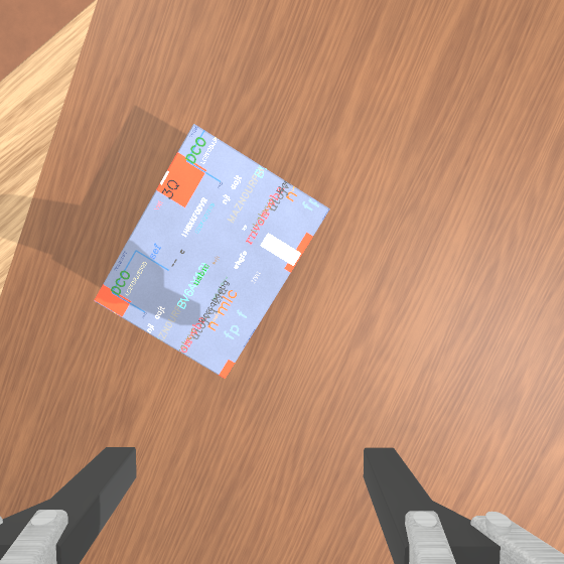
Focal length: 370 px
Of pixel (128, 556) and the box located at (210, 252), the one nearer the lens is the box located at (210, 252).
The estimated depth of pixel (57, 258) from the camera is nine inches.
Looking through the camera, pixel (31, 87) is about nine inches away.
The estimated distance from pixel (57, 258) to the box located at (210, 252) is five inches.
